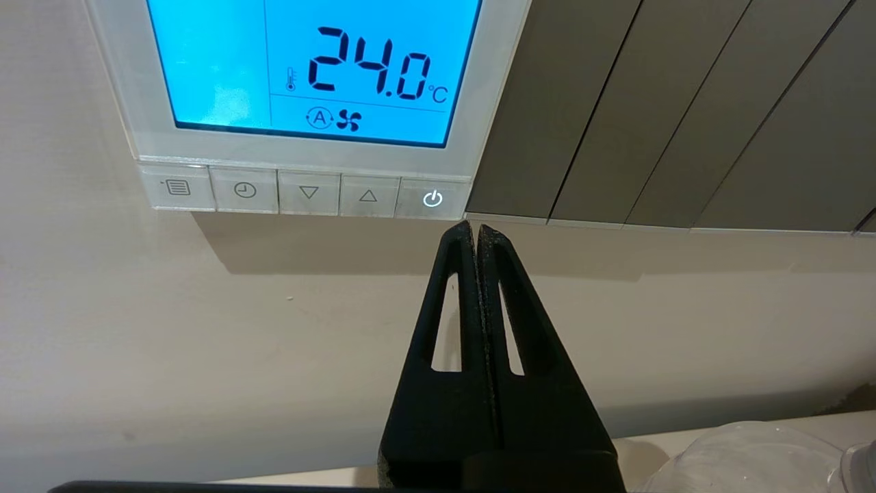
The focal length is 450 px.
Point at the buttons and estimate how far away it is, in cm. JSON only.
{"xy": [308, 192], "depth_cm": 12.3}
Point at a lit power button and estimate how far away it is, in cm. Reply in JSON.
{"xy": [432, 200], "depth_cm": 13.2}
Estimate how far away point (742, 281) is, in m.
0.23
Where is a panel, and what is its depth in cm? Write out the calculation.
Position in the image: (137, 103)
Endpoints: (120, 109), (496, 109)
Apparent size = 496 − 120 = 376 px
True size ≈ 8.9 cm
Depth = focal length × true size ÷ apparent size = 450 × 8.9 ÷ 376 = 10.7 cm
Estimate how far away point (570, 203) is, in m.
0.15
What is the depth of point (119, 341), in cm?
17.9
